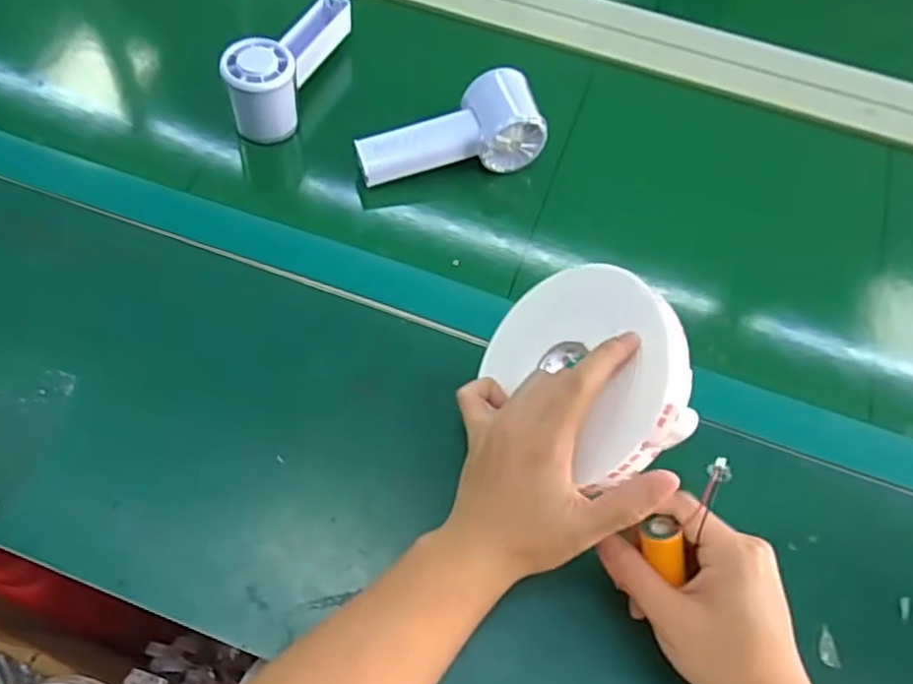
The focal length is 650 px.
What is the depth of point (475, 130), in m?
0.50
